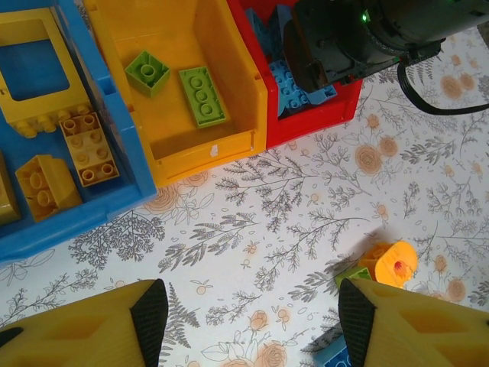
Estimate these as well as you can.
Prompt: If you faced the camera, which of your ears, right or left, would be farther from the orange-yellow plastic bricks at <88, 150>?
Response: left

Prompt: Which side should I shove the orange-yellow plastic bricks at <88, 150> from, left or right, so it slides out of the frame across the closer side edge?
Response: right

